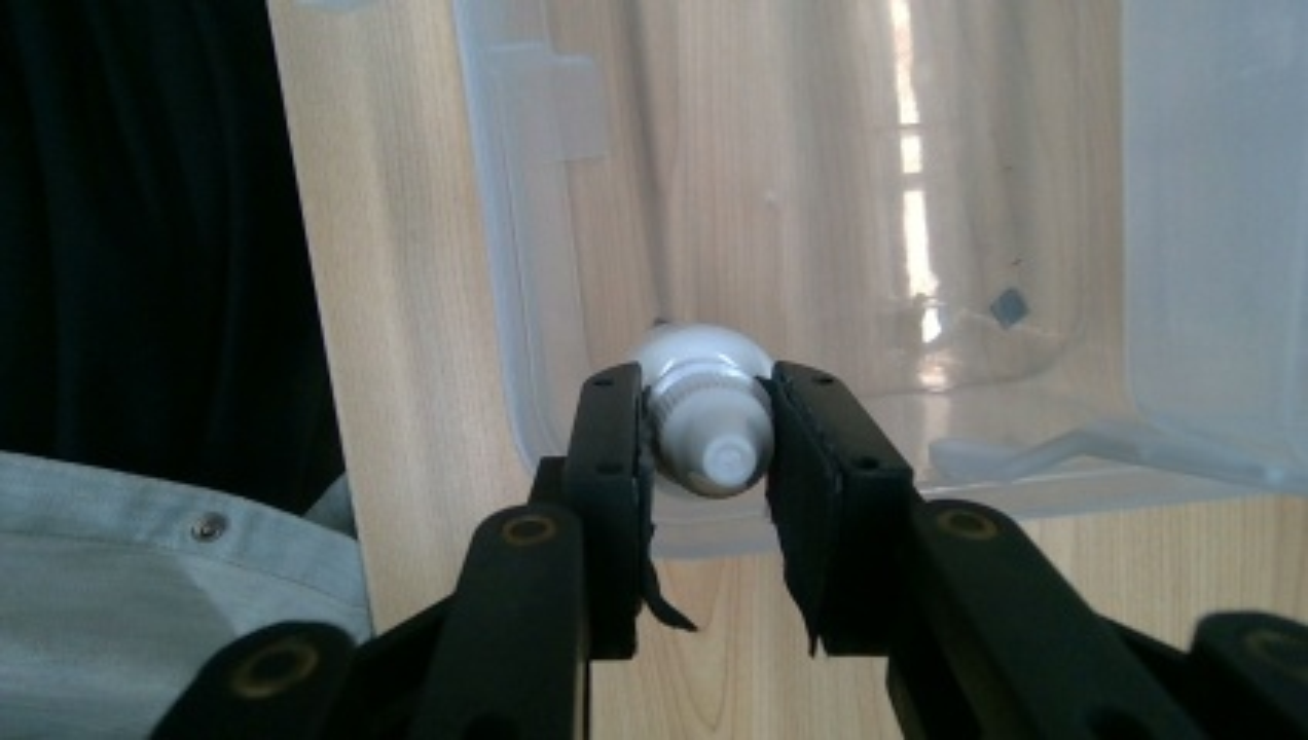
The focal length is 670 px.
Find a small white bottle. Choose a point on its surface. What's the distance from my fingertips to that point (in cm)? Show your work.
Where the fingertips would meet: at (705, 421), depth ≈ 11.2 cm
Small white bottle: at (704, 402), depth ≈ 9.6 cm
Ahead = object depth - fingertip depth = 9.6 - 11.2 = -1.6 cm
Right of the fingertips ≈ -0.1 cm
Down from the fingertips ≈ -0.4 cm
Distance = √(ahead² + right² + down²) = √((-1.6)² + (-0.1)² + (-0.4)²) = 1.7 cm
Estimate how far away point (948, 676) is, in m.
0.064
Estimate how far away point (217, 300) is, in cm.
23.3
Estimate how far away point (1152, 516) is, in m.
0.244
